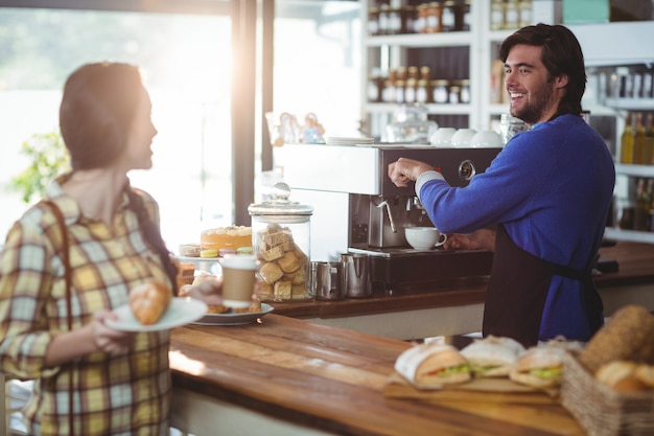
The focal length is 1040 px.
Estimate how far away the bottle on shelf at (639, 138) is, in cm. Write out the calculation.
Edge pixels: (641, 113), (637, 164)
Actual size ~ 28.2 cm
Size in the image = sqrt((641 - 637)**2 + (164 - 113)**2) = 51 px
Depth = focal length * actual size / size in the image = 1040 * 28.2 / 51 = 575.1 cm
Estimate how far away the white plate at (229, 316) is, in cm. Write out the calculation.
Edge pixels: (194, 323), (273, 309)
Actual size ~ 22.2 cm
Size in the image = sqrt((273 - 194)**2 + (323 - 309)**2) = 80 px
Depth = focal length * actual size / size in the image = 1040 * 22.2 / 80 = 288.6 cm
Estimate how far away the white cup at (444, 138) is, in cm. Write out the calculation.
Edge pixels: (430, 144), (456, 130)
Actual size ~ 11.9 cm
Size in the image = sqrt((456 - 430)**2 + (144 - 130)**2) = 30 px
Depth = focal length * actual size / size in the image = 1040 * 11.9 / 30 = 412.5 cm
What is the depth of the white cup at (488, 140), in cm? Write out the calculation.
Edge pixels: (470, 141), (503, 142)
Actual size ~ 12.3 cm
Size in the image = sqrt((503 - 470)**2 + (142 - 141)**2) = 33 px
Depth = focal length * actual size / size in the image = 1040 * 12.3 / 33 = 387.6 cm
